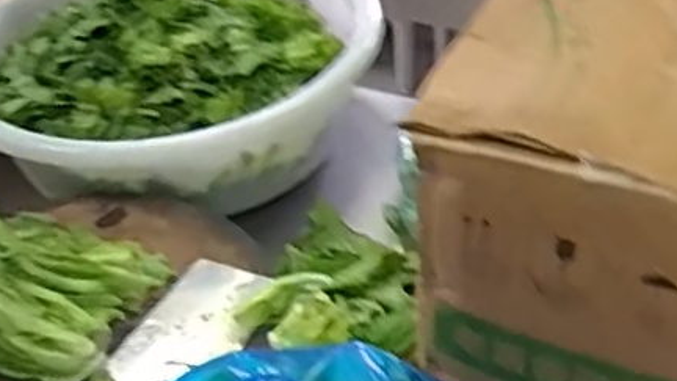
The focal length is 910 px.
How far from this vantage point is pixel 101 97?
988mm

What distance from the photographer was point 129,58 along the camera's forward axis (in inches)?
38.97

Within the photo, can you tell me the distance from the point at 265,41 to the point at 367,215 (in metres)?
0.247

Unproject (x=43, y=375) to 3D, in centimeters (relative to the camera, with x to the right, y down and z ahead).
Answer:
(-23.7, 14.9, 73.8)

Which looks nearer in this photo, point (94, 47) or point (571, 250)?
point (571, 250)

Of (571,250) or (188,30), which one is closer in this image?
(571,250)

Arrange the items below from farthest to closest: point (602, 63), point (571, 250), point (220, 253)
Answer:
point (220, 253) → point (602, 63) → point (571, 250)

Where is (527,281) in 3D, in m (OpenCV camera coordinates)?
(0.117, 0.056, 0.557)

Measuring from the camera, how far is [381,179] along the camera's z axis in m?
1.131

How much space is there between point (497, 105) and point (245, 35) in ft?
1.709

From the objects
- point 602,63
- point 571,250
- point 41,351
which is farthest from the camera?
point 41,351

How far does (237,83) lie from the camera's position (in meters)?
0.997

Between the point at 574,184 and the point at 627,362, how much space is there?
4.92 inches

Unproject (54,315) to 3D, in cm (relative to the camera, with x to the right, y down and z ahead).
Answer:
(-23.3, 10.3, 75.4)

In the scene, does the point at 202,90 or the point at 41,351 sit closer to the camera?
the point at 41,351

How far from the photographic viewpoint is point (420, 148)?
54.7cm

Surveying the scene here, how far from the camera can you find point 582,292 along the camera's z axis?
1.778 feet

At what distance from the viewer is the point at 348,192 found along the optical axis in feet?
3.737

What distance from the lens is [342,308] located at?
753mm

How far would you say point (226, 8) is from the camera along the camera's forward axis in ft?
3.377

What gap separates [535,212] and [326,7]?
0.713 metres

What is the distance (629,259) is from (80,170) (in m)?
0.579

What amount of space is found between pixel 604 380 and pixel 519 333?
0.200 ft
